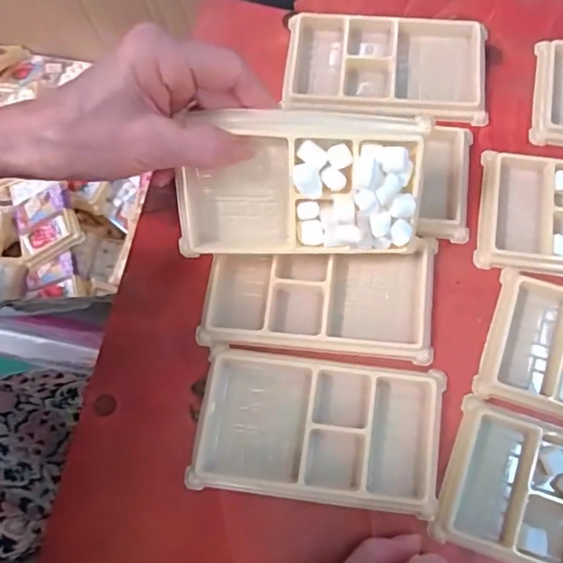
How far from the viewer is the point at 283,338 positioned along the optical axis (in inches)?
12.43

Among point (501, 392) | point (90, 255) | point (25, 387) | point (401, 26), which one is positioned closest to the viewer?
point (501, 392)

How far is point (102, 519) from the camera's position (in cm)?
30.4

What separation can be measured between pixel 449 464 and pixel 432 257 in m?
0.124

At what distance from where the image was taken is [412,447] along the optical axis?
299 millimetres

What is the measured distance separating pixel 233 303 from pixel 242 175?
7.8 cm

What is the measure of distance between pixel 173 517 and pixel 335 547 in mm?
90

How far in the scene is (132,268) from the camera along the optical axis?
35.4 cm

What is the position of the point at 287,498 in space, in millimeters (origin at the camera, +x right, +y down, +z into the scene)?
(4, 120, 296)

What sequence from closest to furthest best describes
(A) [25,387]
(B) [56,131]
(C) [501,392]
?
(B) [56,131], (C) [501,392], (A) [25,387]

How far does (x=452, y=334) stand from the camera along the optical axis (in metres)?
0.316

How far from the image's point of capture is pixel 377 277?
332 millimetres

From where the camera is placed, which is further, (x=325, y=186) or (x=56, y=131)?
(x=325, y=186)

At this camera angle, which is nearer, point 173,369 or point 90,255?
point 173,369

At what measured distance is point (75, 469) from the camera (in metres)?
0.316

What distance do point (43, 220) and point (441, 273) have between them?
0.493 meters

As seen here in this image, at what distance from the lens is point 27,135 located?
264 mm

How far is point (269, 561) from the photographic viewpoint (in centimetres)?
28.9

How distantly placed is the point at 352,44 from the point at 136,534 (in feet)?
1.139

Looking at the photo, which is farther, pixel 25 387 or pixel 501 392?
pixel 25 387

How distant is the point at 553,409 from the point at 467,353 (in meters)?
0.056

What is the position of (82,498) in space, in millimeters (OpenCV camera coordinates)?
(-109, 121, 310)

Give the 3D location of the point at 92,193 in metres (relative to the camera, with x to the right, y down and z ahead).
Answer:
(-0.225, -0.105, 0.690)
